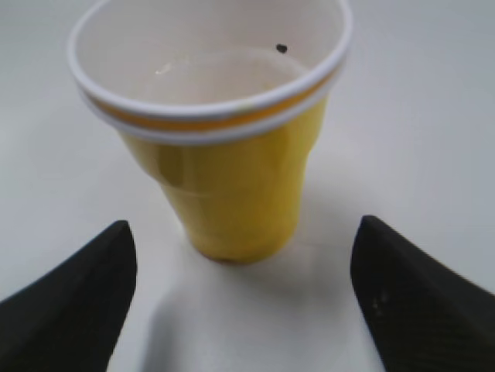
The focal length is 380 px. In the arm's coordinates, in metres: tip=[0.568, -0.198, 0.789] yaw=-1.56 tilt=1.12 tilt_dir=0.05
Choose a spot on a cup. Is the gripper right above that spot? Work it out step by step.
Cup: pixel (229, 149)
Where the gripper would land: (245, 251)
Error right in the image ≈ 0.000 m
Error up in the image ≈ 0.000 m
Image right, in the arm's axes = (cos(yaw), sin(yaw)) = (cos(-1.56), sin(-1.56)) = (0.011, -1.000)
Image up, in the arm's axes = (-sin(yaw), cos(yaw)) = (1.000, 0.011)
Move = error right × image right + error up × image up = 0.000 × (0.011, -1.000) + 0.000 × (1.000, 0.011) = (0.000, 0.000) m
New position = tip + move = (0.568, -0.198) + (0.000, 0.000) = (0.568, -0.198) m
Distance to move = √(0.000² + 0.000²) = 0.000 m
Lined up (within 0.02 m)? 0.000 < 0.02, so yes
